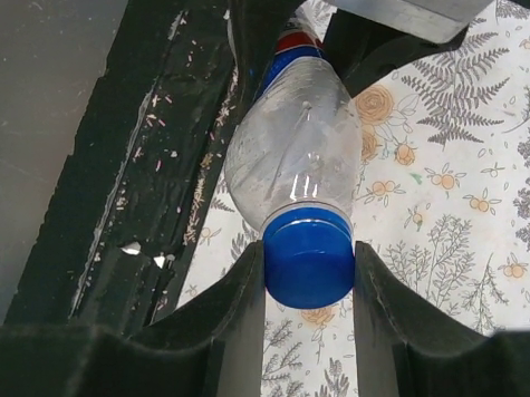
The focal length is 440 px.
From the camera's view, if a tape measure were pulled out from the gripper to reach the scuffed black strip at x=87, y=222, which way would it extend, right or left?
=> left
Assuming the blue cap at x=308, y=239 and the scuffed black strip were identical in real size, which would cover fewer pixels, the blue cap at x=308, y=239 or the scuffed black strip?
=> the scuffed black strip
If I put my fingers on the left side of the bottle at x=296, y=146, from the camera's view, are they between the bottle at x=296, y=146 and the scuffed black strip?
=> yes
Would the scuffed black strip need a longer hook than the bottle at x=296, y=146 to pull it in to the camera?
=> yes
